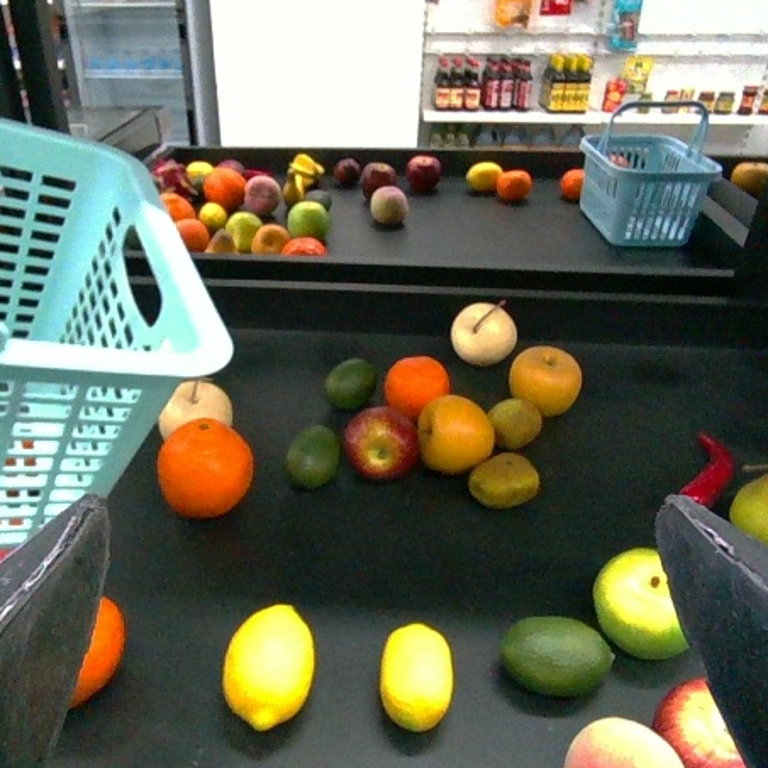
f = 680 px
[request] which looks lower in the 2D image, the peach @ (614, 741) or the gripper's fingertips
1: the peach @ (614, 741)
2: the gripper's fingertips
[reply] 1
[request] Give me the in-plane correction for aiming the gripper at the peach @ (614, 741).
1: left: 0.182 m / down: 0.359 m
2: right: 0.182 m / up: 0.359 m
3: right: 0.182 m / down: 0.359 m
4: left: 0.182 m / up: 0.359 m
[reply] 3
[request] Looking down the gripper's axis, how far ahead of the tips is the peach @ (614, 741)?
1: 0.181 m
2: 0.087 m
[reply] 1
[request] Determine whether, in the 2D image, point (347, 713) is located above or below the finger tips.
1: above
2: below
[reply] 2
